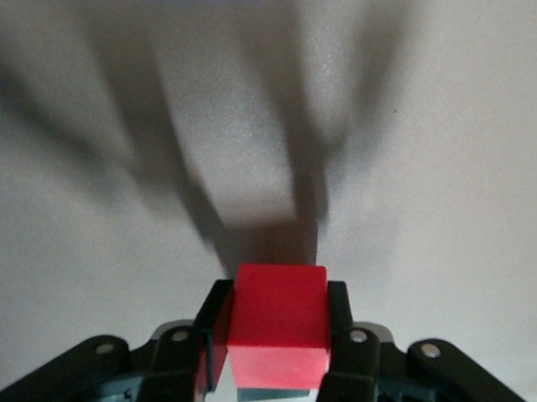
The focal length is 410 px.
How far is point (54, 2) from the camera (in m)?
0.099
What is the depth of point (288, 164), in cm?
14.3
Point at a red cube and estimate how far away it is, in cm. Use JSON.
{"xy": [279, 336], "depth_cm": 13.9}
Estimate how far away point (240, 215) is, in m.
0.157
